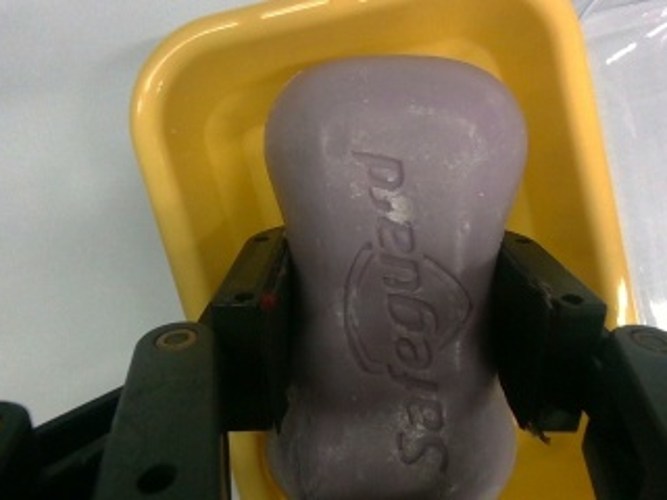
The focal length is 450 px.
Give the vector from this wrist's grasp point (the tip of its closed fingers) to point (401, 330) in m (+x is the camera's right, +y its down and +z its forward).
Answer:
(-0.002, 0.005, -0.042)

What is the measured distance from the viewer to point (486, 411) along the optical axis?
0.076 m

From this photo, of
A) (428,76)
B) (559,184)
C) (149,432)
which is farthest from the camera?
(559,184)

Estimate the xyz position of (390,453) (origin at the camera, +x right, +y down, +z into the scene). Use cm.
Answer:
(0.9, 3.2, 7.0)

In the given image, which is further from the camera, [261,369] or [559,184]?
[559,184]

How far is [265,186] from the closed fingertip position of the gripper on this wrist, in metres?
0.038

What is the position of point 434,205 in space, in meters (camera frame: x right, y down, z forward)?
(0.016, -0.007, 0.070)

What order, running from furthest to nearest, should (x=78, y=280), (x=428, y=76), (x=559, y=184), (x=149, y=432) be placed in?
(x=78, y=280) → (x=559, y=184) → (x=428, y=76) → (x=149, y=432)

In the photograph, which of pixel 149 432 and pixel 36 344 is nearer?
pixel 149 432

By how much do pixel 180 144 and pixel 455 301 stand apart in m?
0.064

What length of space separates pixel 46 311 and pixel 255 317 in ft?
0.304

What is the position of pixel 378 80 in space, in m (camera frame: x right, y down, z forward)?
(0.007, -0.027, 0.073)

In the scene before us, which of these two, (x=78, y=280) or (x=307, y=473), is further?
(x=78, y=280)

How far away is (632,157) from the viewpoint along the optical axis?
0.411 ft

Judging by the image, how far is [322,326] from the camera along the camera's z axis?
7.4cm

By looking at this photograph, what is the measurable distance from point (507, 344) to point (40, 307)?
123 millimetres

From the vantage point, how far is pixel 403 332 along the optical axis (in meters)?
0.071

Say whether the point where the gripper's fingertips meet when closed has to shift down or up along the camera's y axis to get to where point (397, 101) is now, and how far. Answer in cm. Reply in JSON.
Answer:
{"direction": "up", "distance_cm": 3.1}

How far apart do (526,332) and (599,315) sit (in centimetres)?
1.1

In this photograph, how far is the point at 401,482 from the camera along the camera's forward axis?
7.1 centimetres

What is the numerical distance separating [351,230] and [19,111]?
0.350 feet

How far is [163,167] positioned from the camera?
9.0 cm

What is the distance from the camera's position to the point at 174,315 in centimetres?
12.9

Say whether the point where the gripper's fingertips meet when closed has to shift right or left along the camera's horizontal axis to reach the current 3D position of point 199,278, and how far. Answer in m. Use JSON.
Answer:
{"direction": "left", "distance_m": 0.041}

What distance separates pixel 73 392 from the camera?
0.132m

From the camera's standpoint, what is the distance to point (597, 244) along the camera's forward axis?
9.5 cm

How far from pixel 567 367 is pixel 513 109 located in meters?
0.042
